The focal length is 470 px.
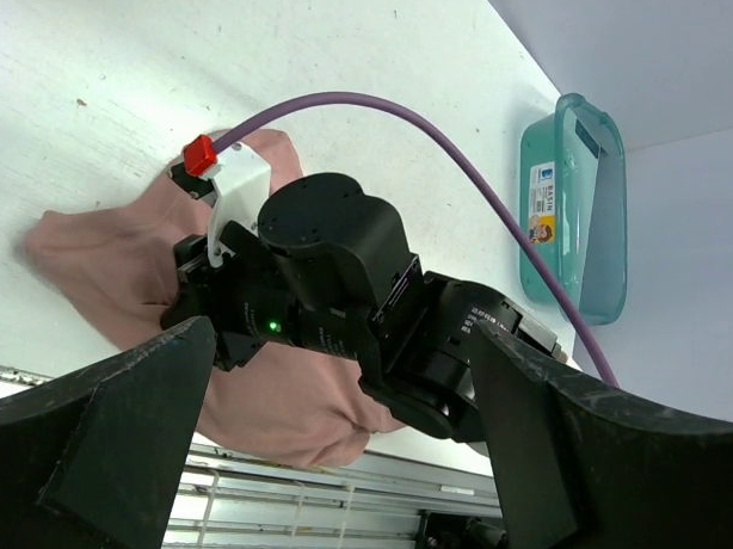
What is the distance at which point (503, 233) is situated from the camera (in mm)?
741

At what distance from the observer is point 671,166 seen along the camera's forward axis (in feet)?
3.026

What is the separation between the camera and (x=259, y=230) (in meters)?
0.229

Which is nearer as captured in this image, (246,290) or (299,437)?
(246,290)

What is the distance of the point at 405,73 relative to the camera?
2.000ft

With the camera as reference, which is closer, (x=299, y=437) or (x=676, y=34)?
(x=299, y=437)

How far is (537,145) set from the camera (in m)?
0.747

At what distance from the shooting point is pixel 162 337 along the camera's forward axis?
122mm

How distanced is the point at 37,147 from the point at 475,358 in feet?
1.205

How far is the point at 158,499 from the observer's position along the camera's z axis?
4.33 inches

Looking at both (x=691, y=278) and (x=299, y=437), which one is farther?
(x=691, y=278)

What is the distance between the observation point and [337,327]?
263mm

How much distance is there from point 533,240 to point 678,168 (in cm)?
41.0

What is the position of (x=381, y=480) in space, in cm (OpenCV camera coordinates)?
(1.8, 24.6, 55.7)

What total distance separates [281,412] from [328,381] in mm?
58

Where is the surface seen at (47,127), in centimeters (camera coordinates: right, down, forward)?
(-24.4, -11.3, 35.0)

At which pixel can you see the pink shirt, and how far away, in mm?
(109, 256), 373 mm

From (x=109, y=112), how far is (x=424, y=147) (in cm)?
38.4
